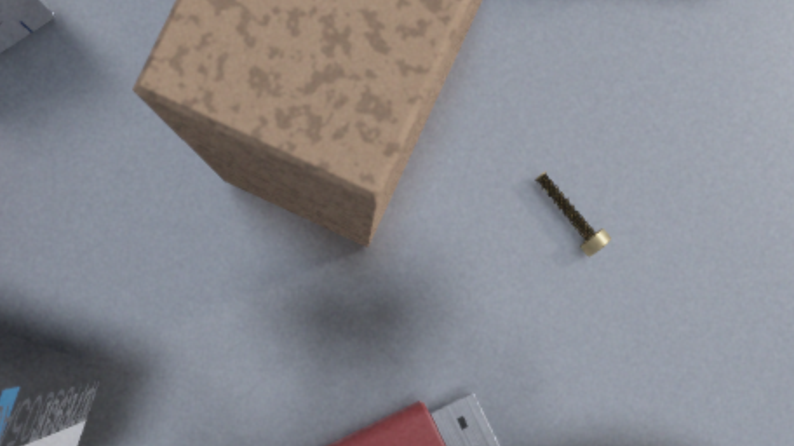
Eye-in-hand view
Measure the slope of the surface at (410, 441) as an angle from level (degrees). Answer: 0
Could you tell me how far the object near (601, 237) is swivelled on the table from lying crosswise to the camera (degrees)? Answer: 51
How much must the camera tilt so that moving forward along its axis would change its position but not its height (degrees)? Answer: 85
